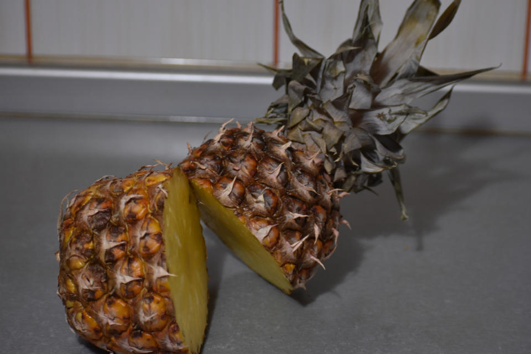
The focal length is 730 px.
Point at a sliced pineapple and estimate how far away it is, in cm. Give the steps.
Location: (265, 203)
Edge pixels: (211, 140), (322, 266)
Size in pixels = sqrt((322 - 211)^2 + (266 - 140)^2) = 168 px
Real size: about 10.5 cm
Distance = focal length * real size / size in pixels = 730 * 10.5 / 168 = 45.6 cm
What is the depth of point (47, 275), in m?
0.503
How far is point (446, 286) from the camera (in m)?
0.505
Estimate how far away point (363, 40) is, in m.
0.478
